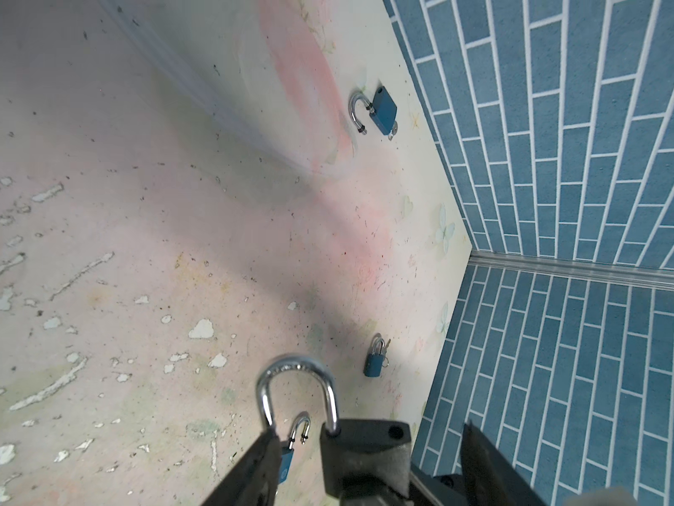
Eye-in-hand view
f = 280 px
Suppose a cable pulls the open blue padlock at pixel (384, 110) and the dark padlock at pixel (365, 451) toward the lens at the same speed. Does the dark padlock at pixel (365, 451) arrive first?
yes
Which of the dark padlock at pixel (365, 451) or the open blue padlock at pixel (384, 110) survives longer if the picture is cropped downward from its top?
the dark padlock
